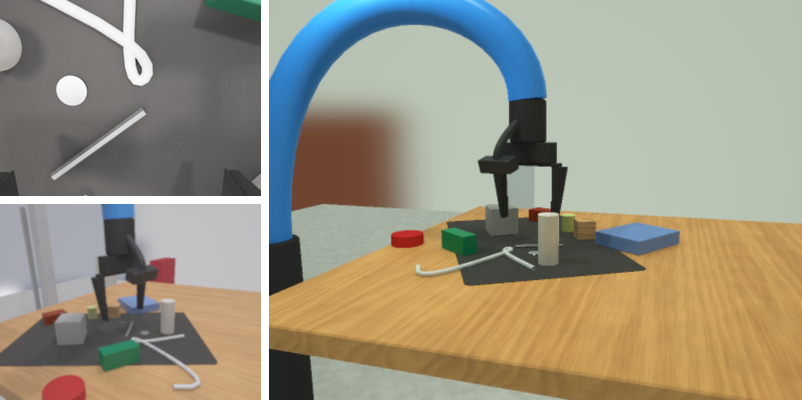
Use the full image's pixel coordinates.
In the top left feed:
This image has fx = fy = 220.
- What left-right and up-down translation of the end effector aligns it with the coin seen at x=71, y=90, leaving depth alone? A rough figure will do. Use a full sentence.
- Pointing the fingers straight at the coin seen at x=71, y=90 calls for a shift of 3 centimetres left and 3 centimetres up.
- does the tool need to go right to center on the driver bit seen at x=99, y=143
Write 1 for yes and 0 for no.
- 0
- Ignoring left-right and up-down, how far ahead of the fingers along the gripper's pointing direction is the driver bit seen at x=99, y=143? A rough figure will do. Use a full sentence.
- For the fingertips to be even with the driver bit seen at x=99, y=143, the arm must advance 4 centimetres.
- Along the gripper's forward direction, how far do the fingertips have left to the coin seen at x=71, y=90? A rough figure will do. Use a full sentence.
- In the gripper's forward direction, the gap from the tips to the coin seen at x=71, y=90 measures 5 centimetres.
